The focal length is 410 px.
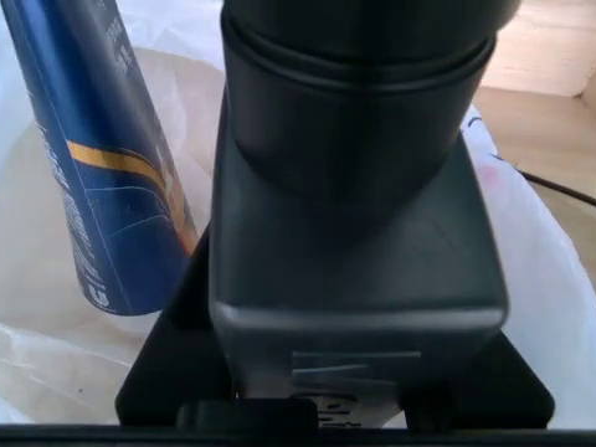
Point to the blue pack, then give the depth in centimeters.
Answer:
(104, 162), 10.4 centimeters

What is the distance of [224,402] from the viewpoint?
0.063 m

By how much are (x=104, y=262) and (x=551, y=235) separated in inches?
6.57

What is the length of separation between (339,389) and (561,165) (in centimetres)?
35.0

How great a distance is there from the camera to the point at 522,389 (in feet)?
0.239

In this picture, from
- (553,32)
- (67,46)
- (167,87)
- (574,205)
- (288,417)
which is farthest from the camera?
(553,32)

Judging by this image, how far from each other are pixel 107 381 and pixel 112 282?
0.170ft

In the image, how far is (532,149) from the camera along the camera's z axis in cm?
36.1

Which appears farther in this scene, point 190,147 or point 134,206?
point 190,147

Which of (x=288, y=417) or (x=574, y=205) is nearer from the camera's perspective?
(x=288, y=417)

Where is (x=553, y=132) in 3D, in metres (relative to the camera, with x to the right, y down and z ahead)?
(0.236, -0.085, 0.386)

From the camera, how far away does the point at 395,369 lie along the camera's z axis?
67mm

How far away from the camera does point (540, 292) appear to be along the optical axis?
0.509 ft

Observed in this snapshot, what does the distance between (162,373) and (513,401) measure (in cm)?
6.1

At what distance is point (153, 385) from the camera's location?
7.0 cm

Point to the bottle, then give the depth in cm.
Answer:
[358, 212], 6.2 cm

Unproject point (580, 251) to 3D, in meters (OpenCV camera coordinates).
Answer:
(0.179, 0.018, 0.264)

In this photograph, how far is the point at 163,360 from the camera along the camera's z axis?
7.4 centimetres

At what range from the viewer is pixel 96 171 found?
0.346 ft
